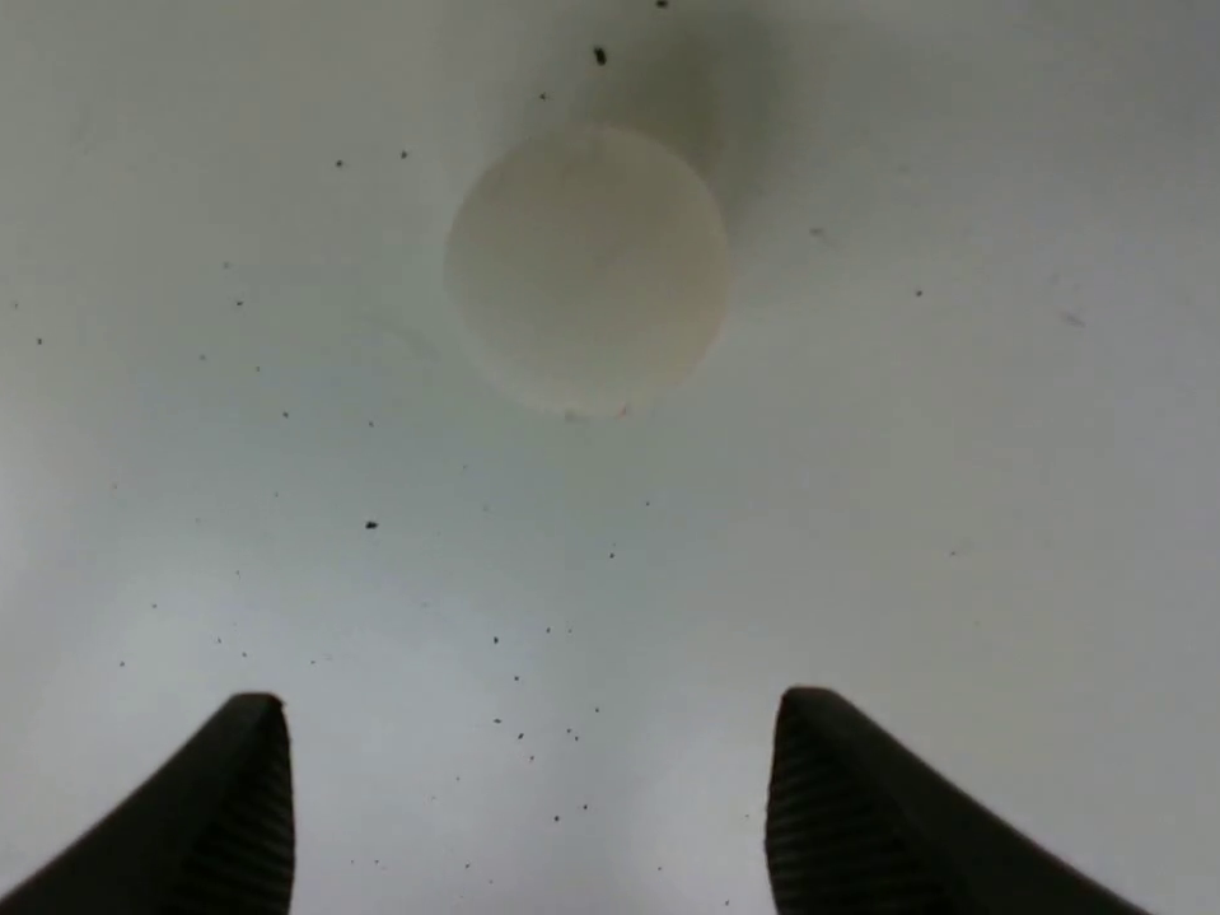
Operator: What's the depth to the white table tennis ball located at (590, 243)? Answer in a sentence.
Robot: The white table tennis ball located at (590, 243) has a depth from the camera of 7.2 inches.
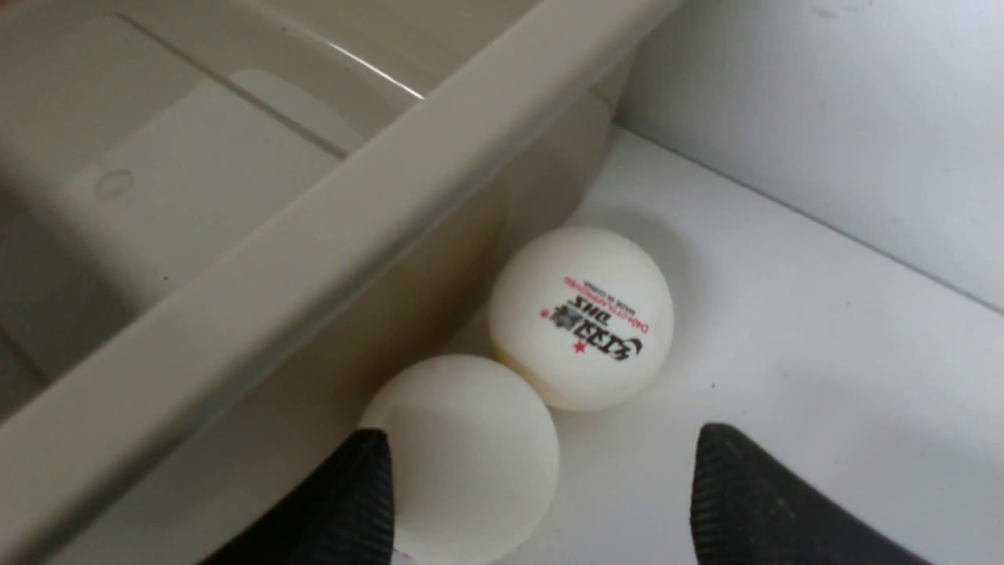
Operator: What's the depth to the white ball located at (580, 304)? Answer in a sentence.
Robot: The white ball located at (580, 304) has a depth from the camera of 5.2 inches.
